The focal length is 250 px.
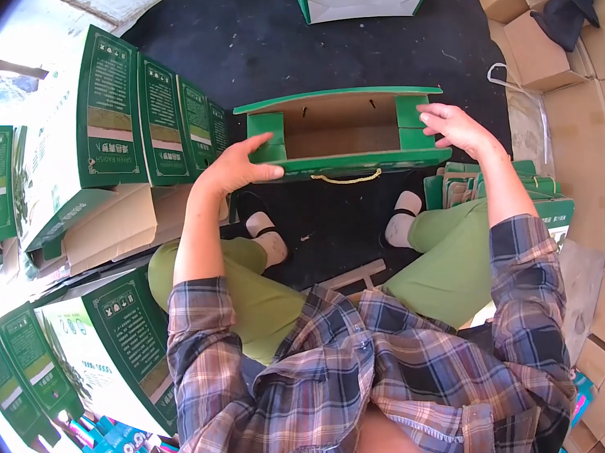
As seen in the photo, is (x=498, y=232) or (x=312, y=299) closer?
(x=498, y=232)

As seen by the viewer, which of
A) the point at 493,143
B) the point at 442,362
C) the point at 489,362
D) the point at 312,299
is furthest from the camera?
the point at 312,299

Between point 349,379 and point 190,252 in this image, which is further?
point 190,252

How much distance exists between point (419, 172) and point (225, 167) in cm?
52.1

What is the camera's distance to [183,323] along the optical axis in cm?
27.3

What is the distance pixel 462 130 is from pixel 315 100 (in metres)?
0.275

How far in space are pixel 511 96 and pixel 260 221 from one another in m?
0.951

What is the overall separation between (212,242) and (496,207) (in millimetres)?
388

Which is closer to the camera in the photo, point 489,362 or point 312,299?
point 489,362

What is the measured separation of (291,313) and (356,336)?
0.551 ft

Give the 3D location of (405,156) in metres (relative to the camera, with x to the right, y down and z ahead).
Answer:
(0.152, -0.107, 0.343)

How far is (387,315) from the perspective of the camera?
364 mm

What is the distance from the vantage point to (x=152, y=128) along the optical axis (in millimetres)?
341

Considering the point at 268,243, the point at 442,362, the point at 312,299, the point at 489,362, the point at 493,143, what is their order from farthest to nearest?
the point at 268,243
the point at 312,299
the point at 493,143
the point at 442,362
the point at 489,362

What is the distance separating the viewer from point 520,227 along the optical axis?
224 mm

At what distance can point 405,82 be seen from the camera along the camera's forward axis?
606 mm

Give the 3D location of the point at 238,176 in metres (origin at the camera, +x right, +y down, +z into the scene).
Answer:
(-0.089, -0.069, 0.335)

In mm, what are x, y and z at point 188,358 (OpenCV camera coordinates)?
(-132, 146, 232)

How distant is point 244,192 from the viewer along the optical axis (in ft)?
2.360

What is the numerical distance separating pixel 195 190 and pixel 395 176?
0.530 m

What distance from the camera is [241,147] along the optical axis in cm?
35.0

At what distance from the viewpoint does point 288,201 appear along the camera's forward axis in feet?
2.396

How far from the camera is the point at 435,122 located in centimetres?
32.1
